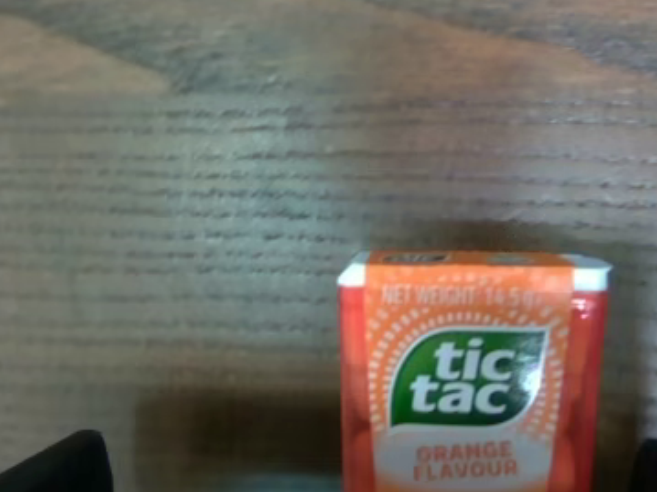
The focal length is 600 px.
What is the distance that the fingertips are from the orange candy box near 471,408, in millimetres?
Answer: My estimate: 28 millimetres.
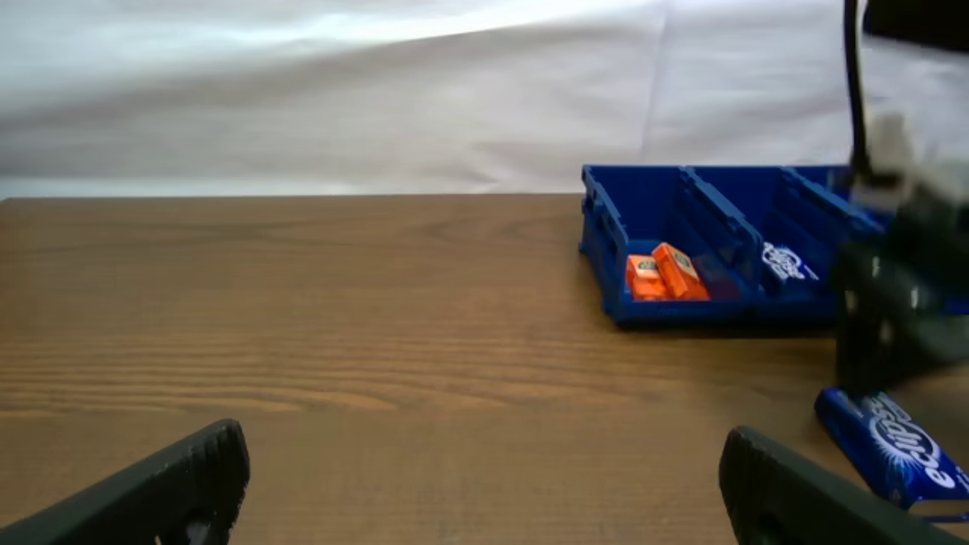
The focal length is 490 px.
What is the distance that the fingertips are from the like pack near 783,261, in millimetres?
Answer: My estimate: 413 millimetres.
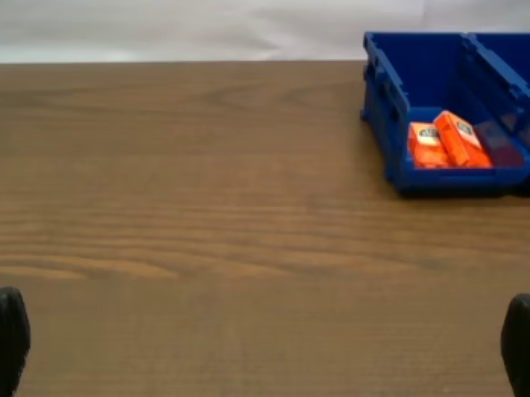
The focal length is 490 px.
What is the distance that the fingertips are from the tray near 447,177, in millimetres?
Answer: My estimate: 302 millimetres.
